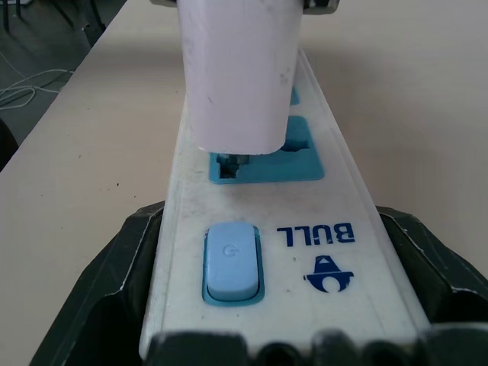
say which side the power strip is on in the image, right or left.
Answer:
Right
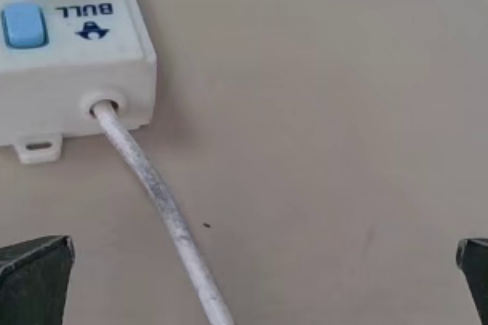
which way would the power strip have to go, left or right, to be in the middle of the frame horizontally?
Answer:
Right
